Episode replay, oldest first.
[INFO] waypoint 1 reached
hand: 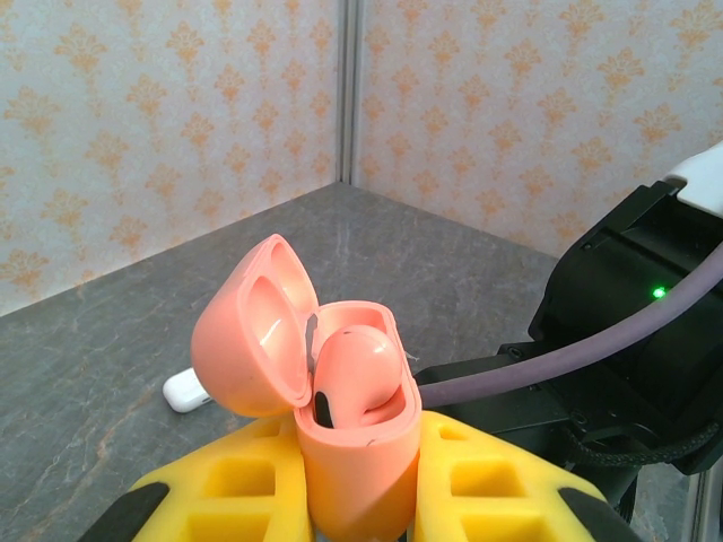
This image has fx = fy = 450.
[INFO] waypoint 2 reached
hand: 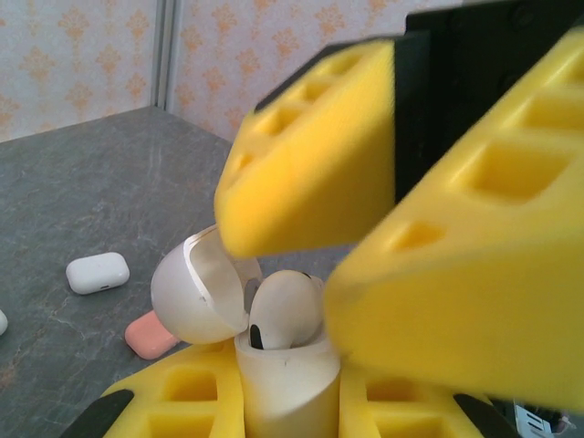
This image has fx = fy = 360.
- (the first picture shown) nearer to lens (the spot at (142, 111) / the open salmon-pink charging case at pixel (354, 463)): The open salmon-pink charging case at pixel (354, 463)
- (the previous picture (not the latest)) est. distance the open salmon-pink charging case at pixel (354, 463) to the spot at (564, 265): 0.16 metres
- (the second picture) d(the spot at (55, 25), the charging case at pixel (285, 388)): 0.72 metres
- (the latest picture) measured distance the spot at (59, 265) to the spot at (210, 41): 0.56 metres
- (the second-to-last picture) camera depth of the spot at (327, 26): 0.83 metres
